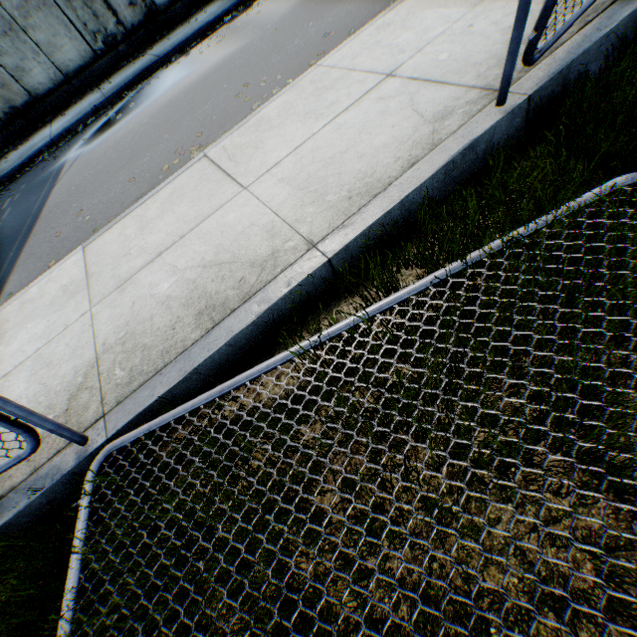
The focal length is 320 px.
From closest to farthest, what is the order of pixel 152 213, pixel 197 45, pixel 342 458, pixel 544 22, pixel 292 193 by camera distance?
pixel 342 458 → pixel 544 22 → pixel 292 193 → pixel 152 213 → pixel 197 45

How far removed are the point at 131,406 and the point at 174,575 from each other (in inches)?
42.9

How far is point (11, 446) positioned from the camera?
2416mm

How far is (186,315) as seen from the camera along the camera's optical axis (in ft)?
8.03

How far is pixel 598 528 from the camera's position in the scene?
1150mm

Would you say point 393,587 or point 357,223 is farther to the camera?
point 357,223

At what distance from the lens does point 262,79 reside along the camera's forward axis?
5.30 m

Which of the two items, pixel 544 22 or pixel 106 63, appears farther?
pixel 106 63

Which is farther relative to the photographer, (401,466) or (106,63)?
(106,63)

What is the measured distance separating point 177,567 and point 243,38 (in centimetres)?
962

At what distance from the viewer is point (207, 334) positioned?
7.36 feet

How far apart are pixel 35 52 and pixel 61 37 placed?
889 millimetres

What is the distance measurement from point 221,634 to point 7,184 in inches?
472

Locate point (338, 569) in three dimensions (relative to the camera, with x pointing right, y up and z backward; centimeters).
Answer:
(8, -100, -126)

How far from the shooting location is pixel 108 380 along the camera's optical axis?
2.39m

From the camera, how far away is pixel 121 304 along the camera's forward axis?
9.46ft

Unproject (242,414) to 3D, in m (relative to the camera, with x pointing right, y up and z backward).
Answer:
(-0.45, -0.57, -1.88)

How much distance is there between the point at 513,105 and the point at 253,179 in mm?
2239

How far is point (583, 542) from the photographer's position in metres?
1.06

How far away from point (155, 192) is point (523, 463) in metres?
4.45

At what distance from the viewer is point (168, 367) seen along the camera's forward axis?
2.21 m

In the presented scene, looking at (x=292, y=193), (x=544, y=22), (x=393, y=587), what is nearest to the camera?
(x=393, y=587)

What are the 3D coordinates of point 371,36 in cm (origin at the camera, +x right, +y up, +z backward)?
(66, 351, -396)
